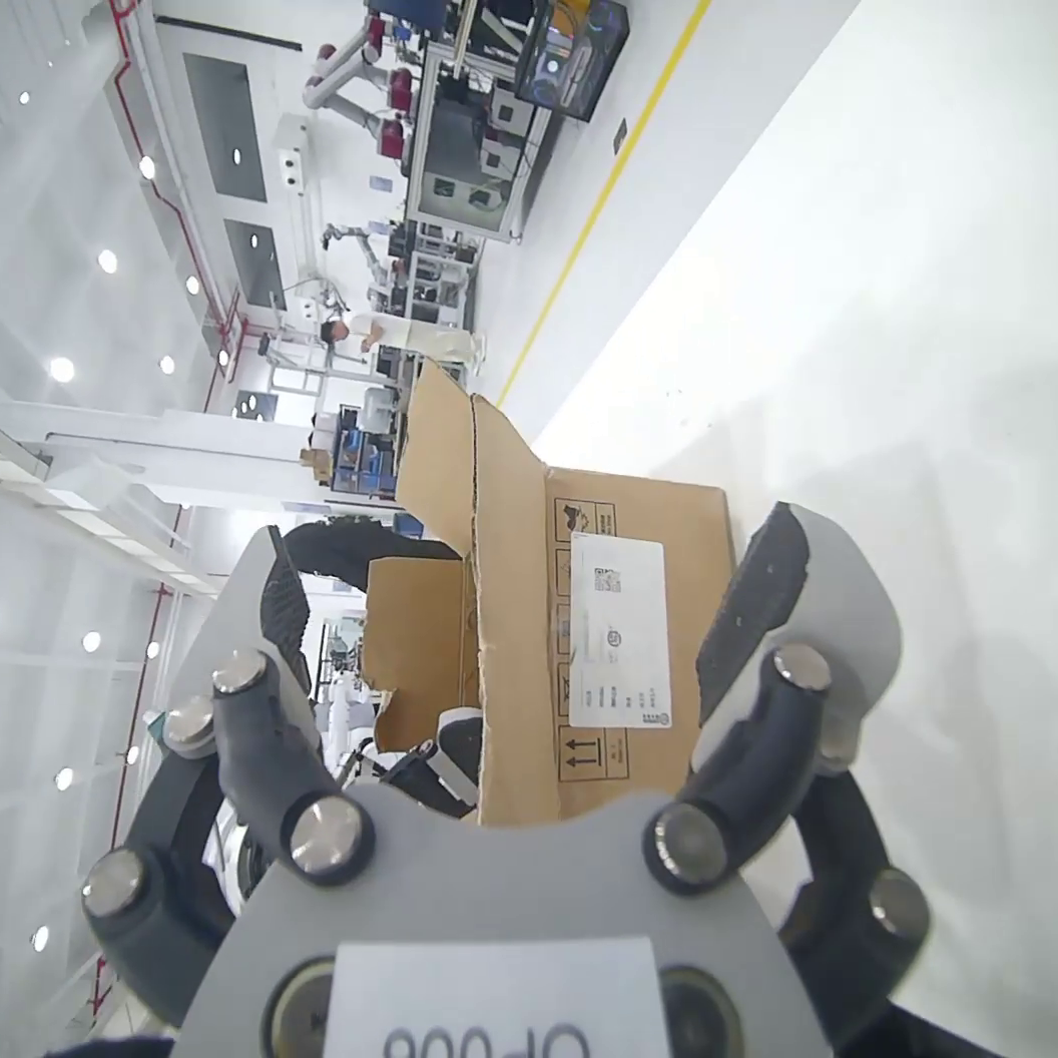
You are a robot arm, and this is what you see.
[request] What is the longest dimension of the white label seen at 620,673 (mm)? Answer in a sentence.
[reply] Measured end to end, the white label seen at 620,673 is approximately 119 mm.
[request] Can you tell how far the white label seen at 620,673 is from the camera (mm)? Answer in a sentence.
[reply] The white label seen at 620,673 is at a depth of 298 mm.
